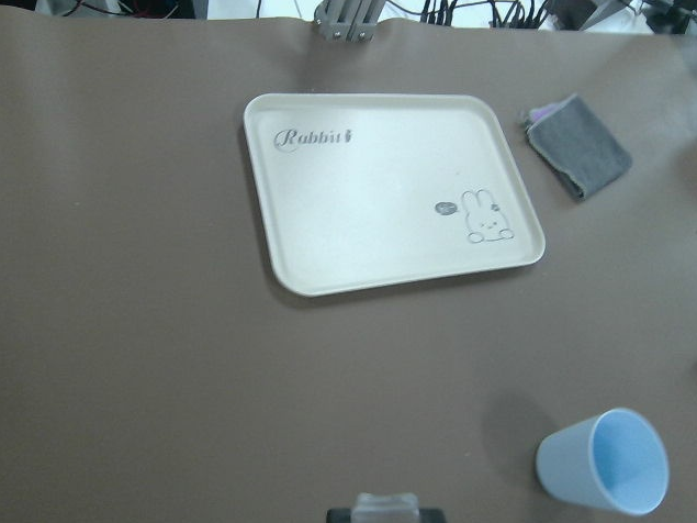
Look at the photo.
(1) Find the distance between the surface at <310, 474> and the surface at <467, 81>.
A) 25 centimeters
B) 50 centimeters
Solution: B
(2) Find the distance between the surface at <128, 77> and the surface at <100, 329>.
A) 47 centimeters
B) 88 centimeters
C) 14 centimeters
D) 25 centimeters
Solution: D
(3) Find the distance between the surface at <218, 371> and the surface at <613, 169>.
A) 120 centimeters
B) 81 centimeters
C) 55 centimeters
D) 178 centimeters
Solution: C
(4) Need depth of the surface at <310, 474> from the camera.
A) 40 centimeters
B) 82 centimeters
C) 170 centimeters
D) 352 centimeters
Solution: A
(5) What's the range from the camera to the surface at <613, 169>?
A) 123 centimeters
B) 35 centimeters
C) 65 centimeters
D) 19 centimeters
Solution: C
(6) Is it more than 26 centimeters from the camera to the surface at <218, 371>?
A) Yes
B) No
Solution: A
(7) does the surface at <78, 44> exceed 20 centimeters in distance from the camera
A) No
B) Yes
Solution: B
